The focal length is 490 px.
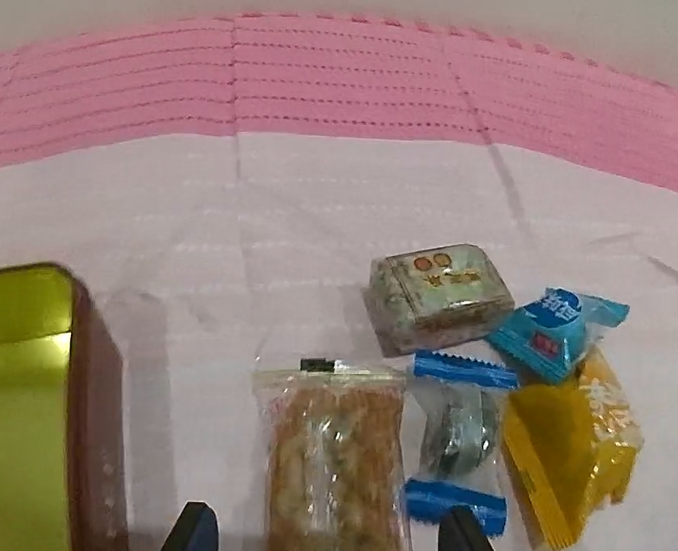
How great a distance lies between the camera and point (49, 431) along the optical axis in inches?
6.01

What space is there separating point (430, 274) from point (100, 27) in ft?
1.020

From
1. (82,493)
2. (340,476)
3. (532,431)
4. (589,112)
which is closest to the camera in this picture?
(82,493)

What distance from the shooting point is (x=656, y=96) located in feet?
1.214

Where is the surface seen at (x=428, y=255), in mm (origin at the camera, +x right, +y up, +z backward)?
(35, 8, -191)

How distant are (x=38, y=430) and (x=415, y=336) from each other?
0.147 m

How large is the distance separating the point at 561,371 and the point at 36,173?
0.268m

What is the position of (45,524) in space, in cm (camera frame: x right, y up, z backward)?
(-10.4, -8.2, -13.3)

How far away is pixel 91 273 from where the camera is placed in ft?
0.635

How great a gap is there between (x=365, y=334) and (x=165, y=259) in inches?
3.55

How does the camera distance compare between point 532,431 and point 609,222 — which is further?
point 609,222

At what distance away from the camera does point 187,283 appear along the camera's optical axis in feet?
0.643

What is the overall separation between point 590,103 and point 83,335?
37.7cm

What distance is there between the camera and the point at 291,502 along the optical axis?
0.139 metres

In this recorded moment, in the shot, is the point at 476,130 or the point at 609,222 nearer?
the point at 609,222

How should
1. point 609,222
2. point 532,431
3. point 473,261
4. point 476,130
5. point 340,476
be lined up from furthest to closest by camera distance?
1. point 476,130
2. point 609,222
3. point 473,261
4. point 532,431
5. point 340,476

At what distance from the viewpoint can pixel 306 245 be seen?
8.46 inches

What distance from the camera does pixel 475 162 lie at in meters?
0.265

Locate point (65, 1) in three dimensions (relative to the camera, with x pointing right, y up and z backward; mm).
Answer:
(-192, 216, -282)

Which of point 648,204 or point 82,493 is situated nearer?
point 82,493

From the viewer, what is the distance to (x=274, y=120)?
10.32 inches

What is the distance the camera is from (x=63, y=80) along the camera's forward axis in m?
0.274

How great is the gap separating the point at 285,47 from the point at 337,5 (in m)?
0.068
